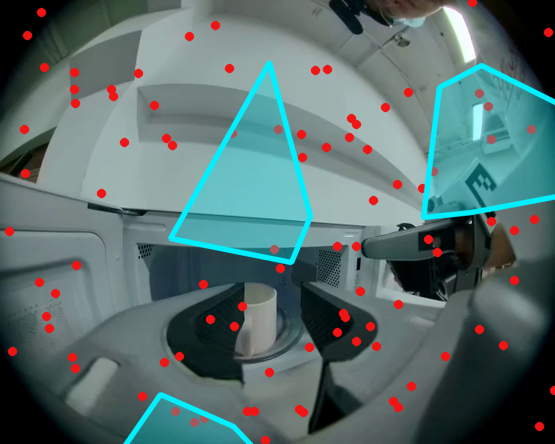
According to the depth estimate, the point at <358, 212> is 72.6 cm from the camera.
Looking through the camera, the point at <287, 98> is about 40.1 cm away.
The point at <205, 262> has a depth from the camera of 35.4 cm.
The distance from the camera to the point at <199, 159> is 43.1 cm.
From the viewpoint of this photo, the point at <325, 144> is 64.1 cm away.
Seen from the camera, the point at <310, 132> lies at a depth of 55.9 cm.
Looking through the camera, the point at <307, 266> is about 29.7 cm away.
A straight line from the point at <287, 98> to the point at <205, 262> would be 65.8 cm long.
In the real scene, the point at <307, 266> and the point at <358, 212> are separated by 63.5 cm, point to point.
